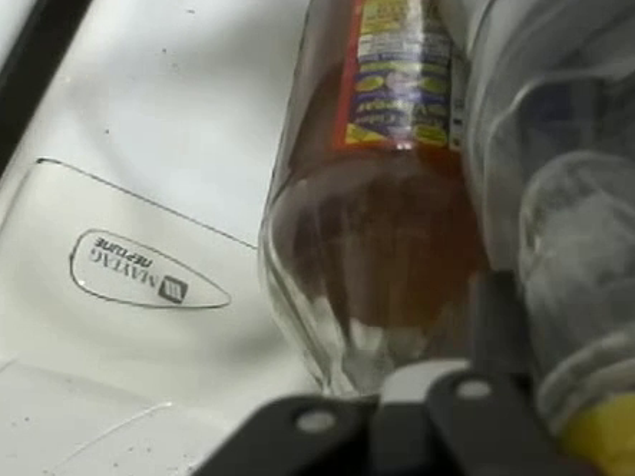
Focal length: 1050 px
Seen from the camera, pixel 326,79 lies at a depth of 290mm.
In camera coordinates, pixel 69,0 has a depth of 407mm.
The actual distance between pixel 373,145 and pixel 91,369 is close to 205mm.
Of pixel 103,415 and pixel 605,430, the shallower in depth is pixel 605,430.
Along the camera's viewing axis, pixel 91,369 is 424mm out.
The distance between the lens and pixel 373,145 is 261mm.
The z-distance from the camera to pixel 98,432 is 449mm.
